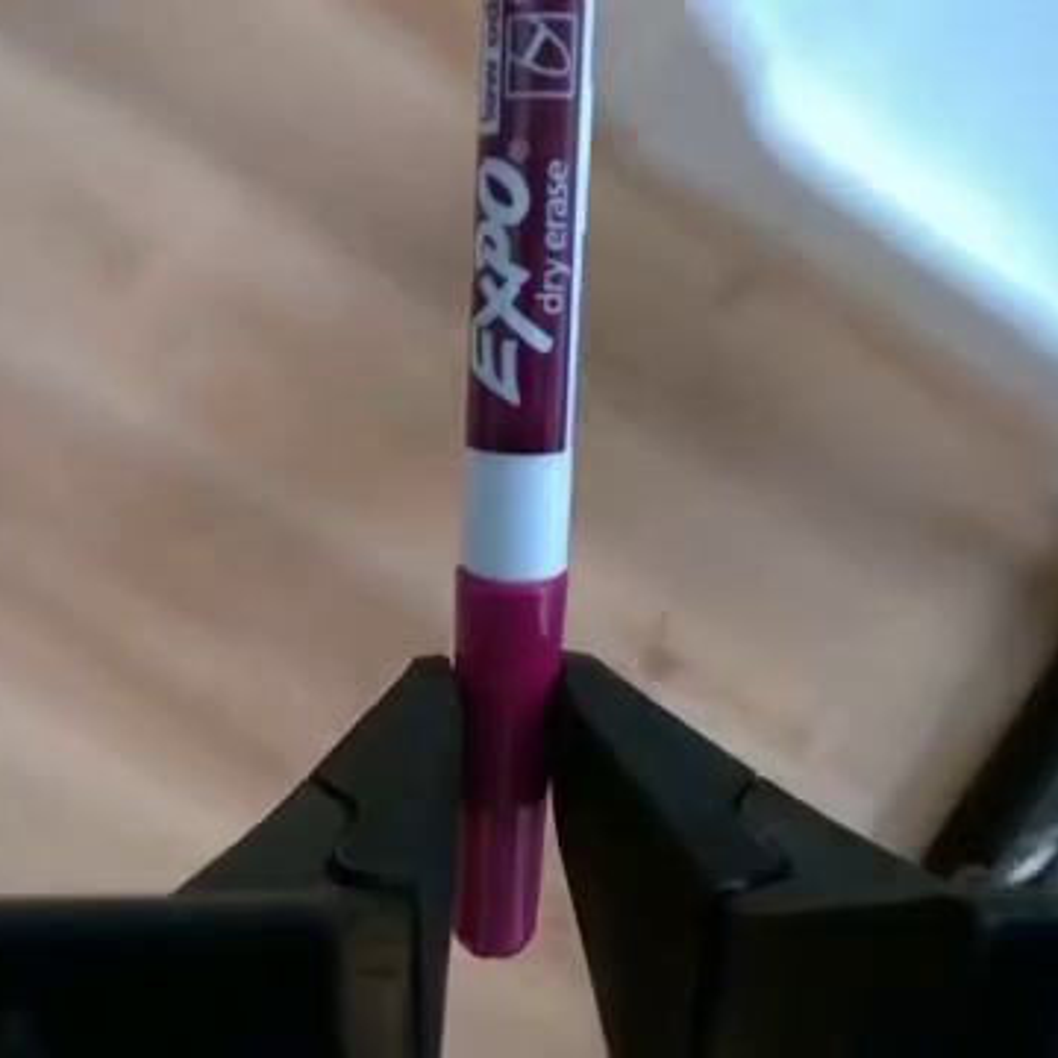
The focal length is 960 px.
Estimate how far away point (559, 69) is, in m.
0.082
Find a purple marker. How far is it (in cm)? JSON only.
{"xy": [556, 48], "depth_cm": 8.2}
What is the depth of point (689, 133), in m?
0.206
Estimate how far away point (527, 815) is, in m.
0.097
